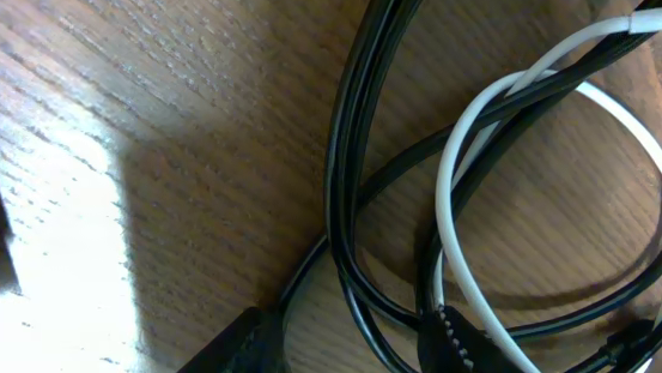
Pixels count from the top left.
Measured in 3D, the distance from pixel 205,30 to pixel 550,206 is 10.4cm.
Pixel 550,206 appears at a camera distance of 11.4cm.
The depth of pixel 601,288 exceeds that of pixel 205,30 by 4.9cm.
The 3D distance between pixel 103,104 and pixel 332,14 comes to 5.0cm.
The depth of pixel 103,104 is 7.9cm.
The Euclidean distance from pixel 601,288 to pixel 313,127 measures 11.6cm.
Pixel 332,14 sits 8.4cm from the camera.
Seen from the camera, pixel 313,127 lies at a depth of 9.0cm.
